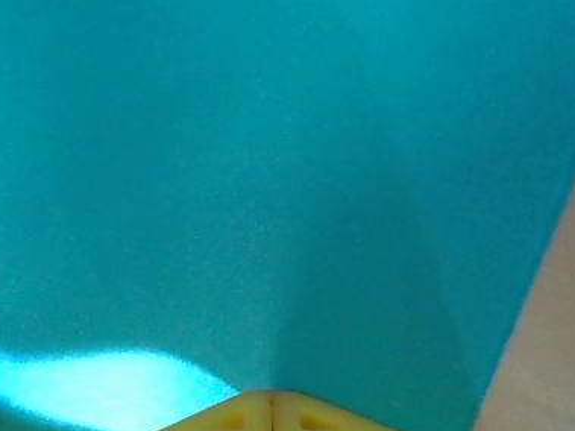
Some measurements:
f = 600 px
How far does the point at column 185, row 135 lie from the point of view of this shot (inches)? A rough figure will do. 3 inches
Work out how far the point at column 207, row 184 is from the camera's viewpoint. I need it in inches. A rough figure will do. 3 inches
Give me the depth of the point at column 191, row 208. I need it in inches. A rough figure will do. 3 inches
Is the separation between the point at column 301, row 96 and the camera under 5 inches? yes
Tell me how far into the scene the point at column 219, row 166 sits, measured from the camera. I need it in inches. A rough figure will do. 3 inches
